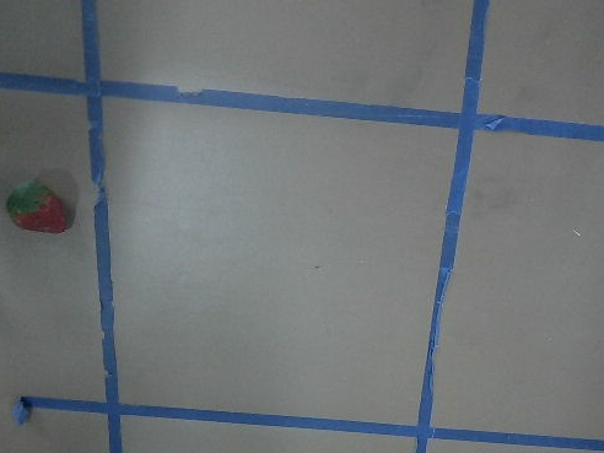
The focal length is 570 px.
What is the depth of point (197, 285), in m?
0.409
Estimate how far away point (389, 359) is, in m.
0.430
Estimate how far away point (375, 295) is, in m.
0.412
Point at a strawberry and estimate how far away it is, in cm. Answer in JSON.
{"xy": [34, 209], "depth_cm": 36.2}
